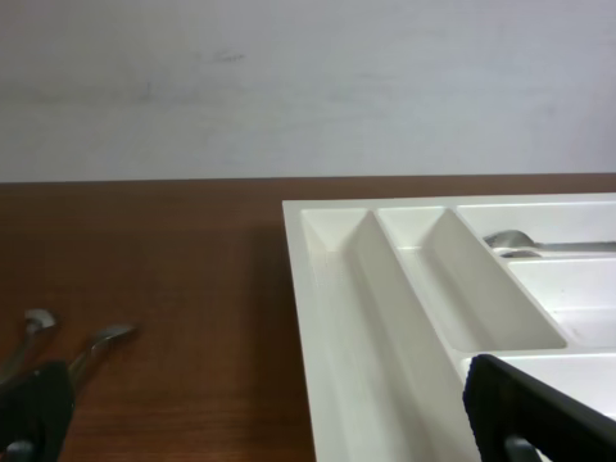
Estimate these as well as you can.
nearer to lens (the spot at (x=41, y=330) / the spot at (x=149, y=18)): the spot at (x=41, y=330)
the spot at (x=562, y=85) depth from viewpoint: 60.3 cm
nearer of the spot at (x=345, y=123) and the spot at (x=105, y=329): the spot at (x=105, y=329)
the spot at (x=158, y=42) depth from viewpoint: 52.0 cm
